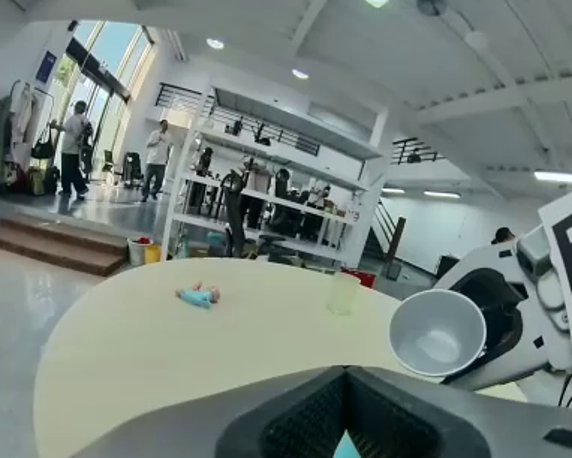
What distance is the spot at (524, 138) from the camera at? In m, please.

1.873 metres.

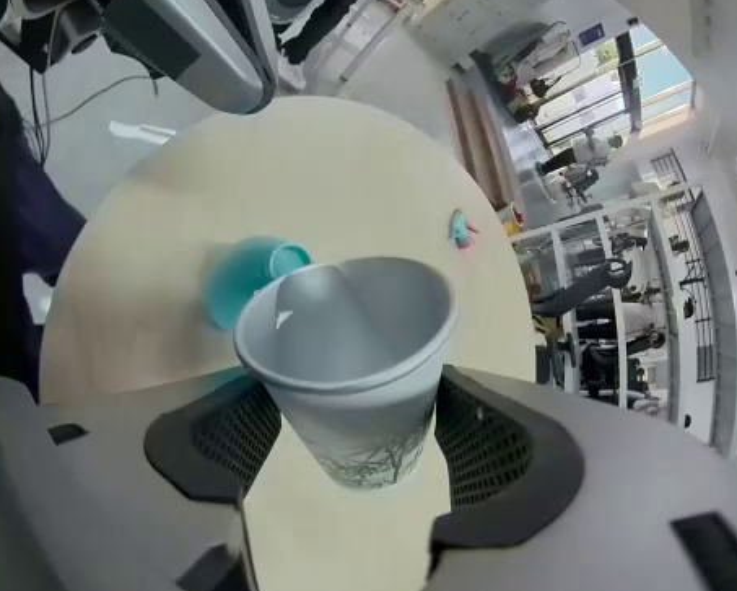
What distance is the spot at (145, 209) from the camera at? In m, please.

0.171 metres.

